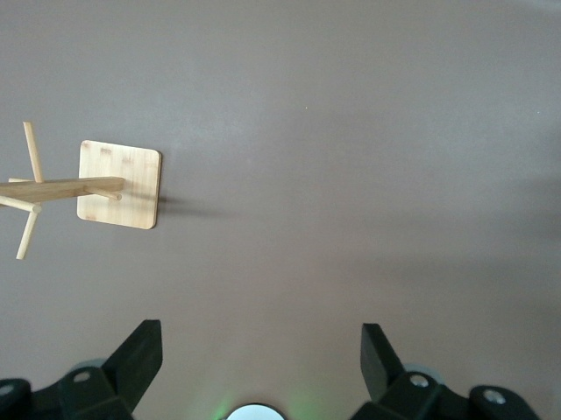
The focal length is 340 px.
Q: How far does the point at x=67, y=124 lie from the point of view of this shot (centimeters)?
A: 67.5
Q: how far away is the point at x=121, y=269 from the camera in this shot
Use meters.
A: 0.710
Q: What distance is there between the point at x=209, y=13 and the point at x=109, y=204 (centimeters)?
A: 42.0
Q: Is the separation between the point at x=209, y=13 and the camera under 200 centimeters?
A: yes
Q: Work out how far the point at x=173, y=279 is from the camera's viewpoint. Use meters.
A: 0.707
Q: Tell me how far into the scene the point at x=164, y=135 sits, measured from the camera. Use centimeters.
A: 66.8
